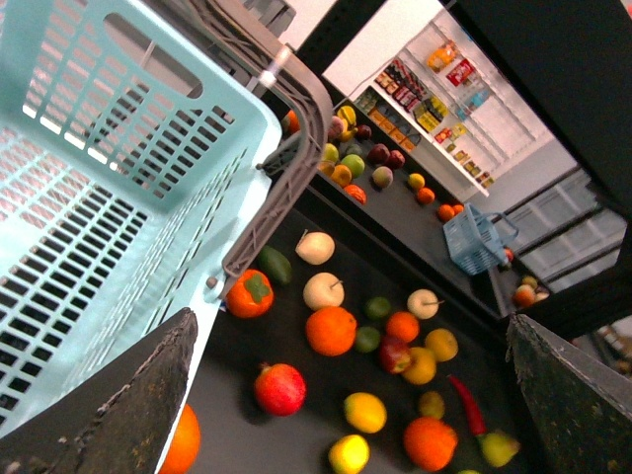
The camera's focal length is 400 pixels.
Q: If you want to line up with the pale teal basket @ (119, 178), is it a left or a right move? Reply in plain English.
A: Going by the photo, left.
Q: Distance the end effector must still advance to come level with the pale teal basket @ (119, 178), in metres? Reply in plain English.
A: 0.351 m in the pointing direction.
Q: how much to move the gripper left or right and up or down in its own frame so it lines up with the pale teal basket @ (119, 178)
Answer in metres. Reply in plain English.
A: The gripper should go 0.234 m left and 0.094 m down.
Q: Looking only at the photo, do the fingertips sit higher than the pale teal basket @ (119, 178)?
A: No.
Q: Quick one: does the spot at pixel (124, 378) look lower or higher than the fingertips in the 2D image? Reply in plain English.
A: The spot at pixel (124, 378) is lower in the 2D image.
